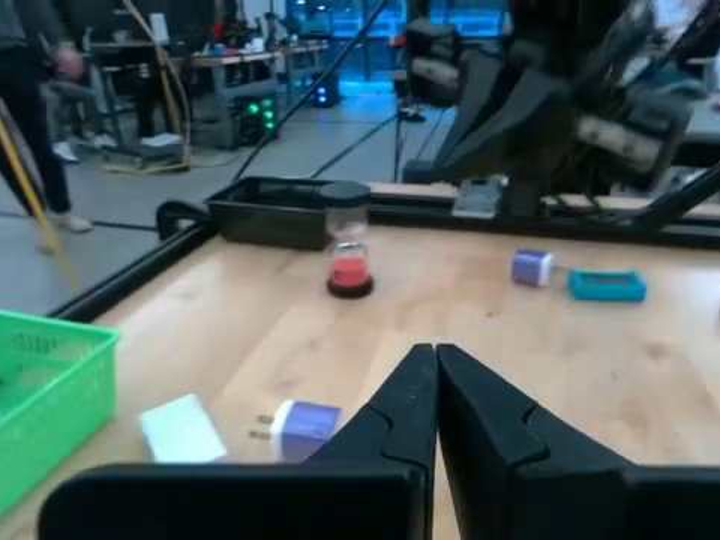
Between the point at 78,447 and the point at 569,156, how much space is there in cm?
34.2

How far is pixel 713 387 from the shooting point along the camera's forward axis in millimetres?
320

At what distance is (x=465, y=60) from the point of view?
28.4 centimetres

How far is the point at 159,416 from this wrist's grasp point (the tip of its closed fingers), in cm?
24.2

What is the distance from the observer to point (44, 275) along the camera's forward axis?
2.342 meters

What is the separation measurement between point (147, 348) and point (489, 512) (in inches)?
14.77

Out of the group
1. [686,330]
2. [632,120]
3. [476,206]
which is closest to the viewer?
[632,120]

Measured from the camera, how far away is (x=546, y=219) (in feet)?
1.841

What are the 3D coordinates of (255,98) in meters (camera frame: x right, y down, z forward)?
(-0.904, -1.500, 4.308)

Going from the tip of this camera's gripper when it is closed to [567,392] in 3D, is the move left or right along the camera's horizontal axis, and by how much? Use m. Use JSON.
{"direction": "right", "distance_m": 0.126}

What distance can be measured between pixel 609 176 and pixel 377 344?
206mm

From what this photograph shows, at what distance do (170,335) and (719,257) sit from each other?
1.810 feet

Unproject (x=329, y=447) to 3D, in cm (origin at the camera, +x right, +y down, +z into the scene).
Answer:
(-0.4, 2.3, 6.2)

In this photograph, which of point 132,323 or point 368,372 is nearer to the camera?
point 368,372

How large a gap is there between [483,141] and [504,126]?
0.014 metres

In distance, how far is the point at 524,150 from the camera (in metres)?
0.270

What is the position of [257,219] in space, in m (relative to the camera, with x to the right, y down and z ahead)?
(-0.113, -0.056, 0.549)

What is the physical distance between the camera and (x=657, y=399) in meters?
0.314

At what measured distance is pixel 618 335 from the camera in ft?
1.251

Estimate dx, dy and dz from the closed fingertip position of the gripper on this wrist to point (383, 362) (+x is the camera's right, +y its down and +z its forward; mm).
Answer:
(2, 49, 256)

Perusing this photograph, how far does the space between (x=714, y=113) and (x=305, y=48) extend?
4.110 meters

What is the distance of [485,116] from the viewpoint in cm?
26.5

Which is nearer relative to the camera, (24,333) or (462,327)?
(24,333)

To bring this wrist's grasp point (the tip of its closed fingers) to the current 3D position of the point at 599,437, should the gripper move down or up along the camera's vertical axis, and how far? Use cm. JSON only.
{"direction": "down", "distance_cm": 8.2}

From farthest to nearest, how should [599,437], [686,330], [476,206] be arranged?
[476,206] → [686,330] → [599,437]

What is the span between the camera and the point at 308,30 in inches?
172.49

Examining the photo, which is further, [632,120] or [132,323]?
[132,323]
